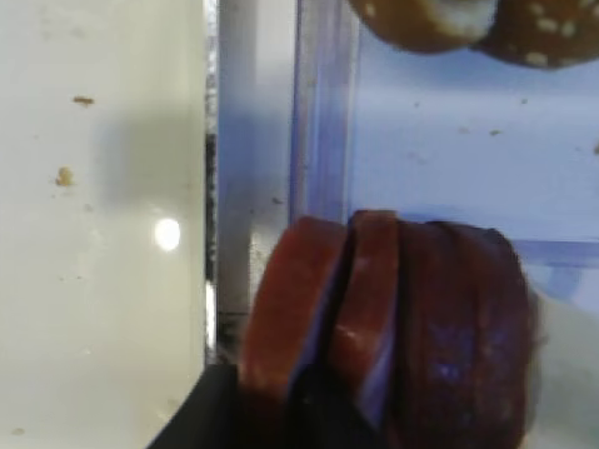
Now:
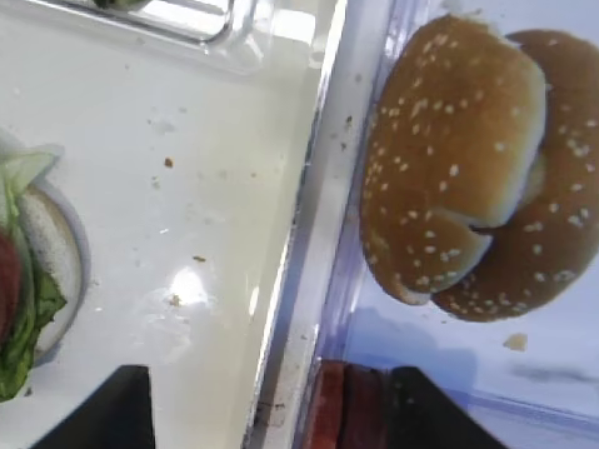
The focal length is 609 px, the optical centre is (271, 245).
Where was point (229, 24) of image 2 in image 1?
out of view
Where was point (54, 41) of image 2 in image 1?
out of view
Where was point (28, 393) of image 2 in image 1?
out of view
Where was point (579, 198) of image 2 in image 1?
out of view
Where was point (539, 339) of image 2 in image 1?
out of view
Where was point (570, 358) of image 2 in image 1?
out of view
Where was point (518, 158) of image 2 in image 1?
out of view
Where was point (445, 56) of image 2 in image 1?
out of view
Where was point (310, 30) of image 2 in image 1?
out of view
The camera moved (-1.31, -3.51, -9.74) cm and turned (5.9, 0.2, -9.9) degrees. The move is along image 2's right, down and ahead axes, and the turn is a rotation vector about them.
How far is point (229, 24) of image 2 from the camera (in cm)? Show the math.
Match in image 1: out of view, so can't triangulate
Depth by eye ≈ 24.0 cm
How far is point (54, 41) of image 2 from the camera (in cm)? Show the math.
Match in image 1: out of view, so can't triangulate
Depth by eye ≈ 24.9 cm
